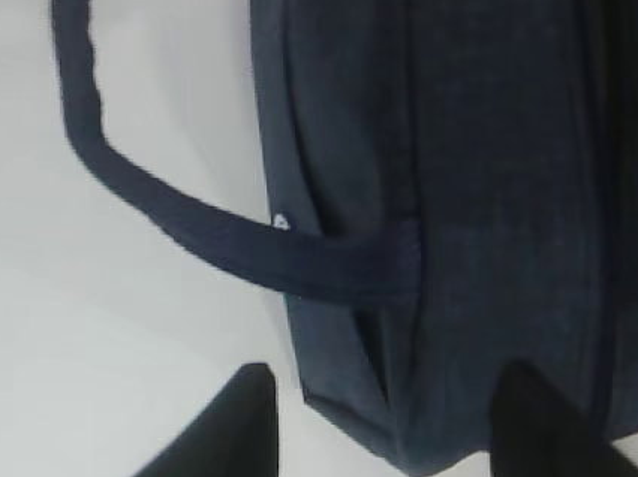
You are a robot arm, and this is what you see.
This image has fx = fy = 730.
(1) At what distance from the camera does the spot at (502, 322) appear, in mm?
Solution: 182
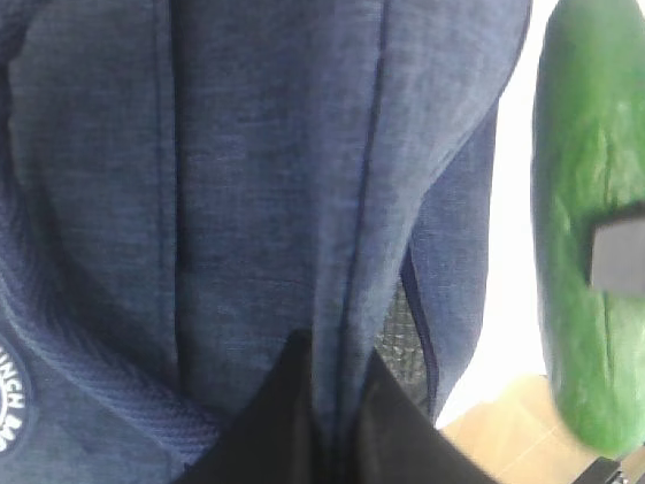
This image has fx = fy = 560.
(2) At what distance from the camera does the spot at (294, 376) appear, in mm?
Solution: 97
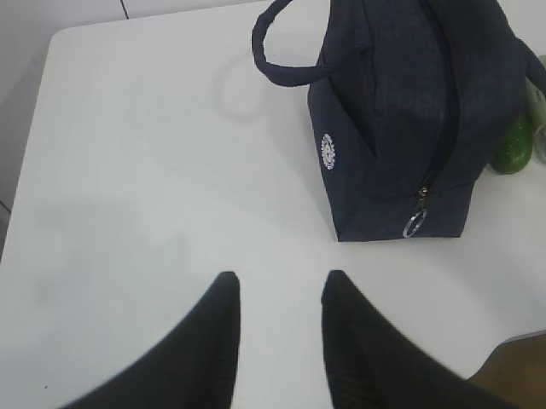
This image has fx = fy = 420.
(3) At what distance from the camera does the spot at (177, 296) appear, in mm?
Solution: 389
